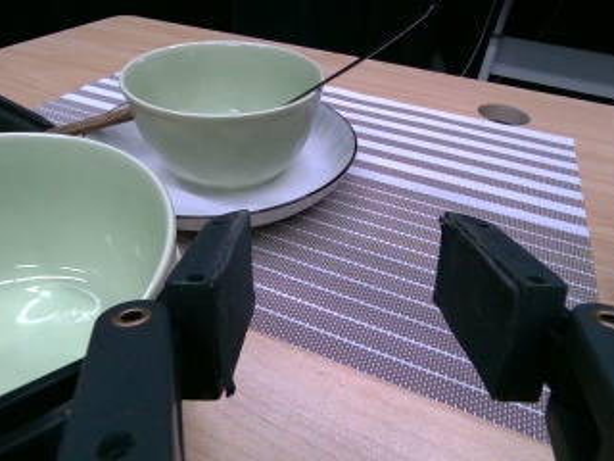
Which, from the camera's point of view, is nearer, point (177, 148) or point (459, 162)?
point (177, 148)

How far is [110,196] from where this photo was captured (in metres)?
0.157

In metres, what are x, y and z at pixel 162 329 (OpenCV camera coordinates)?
(-0.022, 0.015, 0.063)

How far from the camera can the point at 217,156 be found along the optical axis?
0.744 feet

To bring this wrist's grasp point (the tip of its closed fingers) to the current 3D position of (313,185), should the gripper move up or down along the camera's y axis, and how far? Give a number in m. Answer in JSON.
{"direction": "up", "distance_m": 0.036}

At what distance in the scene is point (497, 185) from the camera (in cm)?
30.5

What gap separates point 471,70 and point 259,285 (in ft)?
6.563

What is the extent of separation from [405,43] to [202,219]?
6.574ft

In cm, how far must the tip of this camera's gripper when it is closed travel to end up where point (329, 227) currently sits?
14.8

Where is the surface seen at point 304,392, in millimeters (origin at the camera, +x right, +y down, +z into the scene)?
(-1, 68, 175)

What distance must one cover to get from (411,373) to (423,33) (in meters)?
2.004

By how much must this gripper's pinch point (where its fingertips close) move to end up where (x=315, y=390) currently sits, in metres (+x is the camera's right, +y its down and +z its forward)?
(-0.006, 0.061, 0.064)

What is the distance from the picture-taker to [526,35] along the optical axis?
1718 millimetres

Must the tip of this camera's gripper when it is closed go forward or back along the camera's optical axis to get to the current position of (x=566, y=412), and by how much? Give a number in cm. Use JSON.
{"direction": "back", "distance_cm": 4.4}

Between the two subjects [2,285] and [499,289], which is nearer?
[499,289]

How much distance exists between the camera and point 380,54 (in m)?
2.034

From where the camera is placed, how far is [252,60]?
0.300m

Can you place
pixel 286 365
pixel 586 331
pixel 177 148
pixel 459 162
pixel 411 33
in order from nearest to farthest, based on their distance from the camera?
1. pixel 586 331
2. pixel 286 365
3. pixel 177 148
4. pixel 459 162
5. pixel 411 33

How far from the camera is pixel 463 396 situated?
176 millimetres

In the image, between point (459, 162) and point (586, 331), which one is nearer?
point (586, 331)

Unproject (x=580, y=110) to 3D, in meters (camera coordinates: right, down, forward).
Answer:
(0.280, -0.123, 0.421)

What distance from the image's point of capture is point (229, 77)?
0.305 m

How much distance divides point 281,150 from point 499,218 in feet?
0.496

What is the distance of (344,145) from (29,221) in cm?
19.0

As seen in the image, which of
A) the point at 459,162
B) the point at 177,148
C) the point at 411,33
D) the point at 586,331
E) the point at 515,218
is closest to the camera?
the point at 586,331

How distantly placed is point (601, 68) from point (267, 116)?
1774 mm

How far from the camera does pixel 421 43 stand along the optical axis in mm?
1905
